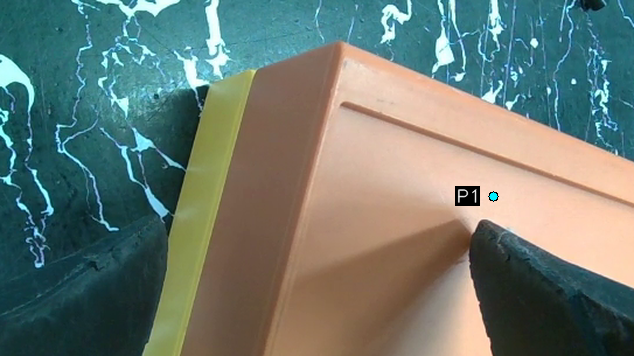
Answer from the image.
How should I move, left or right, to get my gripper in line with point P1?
Going by the photo, right.
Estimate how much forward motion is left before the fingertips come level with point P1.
Looks like 8 millimeters.
